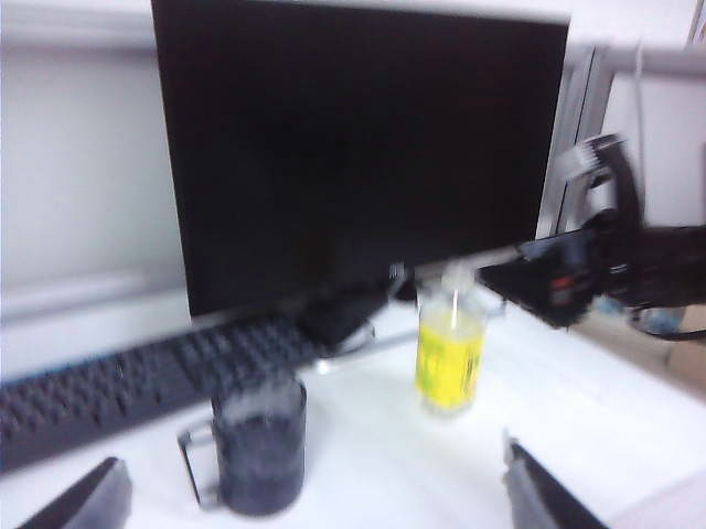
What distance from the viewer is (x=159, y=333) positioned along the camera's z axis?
2.052ft

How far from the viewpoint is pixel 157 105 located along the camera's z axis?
556 millimetres

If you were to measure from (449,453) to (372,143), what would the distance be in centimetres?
34.5

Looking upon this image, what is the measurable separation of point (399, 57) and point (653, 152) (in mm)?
516

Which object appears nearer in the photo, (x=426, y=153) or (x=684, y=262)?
(x=684, y=262)

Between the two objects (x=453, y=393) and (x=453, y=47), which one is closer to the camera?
(x=453, y=393)

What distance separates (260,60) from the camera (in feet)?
1.58

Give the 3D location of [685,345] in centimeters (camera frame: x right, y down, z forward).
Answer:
(45.8, 11.3, 71.2)

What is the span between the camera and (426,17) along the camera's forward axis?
21.88 inches

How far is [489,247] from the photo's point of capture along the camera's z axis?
0.75 metres

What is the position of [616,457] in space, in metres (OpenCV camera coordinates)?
(0.251, 0.191, 0.499)

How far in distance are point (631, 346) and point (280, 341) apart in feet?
1.81

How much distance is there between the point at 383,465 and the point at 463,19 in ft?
1.63

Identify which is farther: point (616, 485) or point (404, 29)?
point (404, 29)

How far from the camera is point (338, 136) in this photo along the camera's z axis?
55.3cm

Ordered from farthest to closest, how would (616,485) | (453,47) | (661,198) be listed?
(661,198)
(453,47)
(616,485)

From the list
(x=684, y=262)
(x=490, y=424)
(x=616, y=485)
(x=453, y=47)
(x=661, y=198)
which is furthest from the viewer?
(x=661, y=198)

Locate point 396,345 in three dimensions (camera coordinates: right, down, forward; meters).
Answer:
(0.045, 0.106, 0.664)

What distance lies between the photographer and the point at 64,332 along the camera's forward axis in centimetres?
56.5

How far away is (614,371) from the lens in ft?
2.08

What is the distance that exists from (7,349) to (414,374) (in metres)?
0.45

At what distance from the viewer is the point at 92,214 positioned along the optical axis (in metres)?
0.56

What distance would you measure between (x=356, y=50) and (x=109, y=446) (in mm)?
466
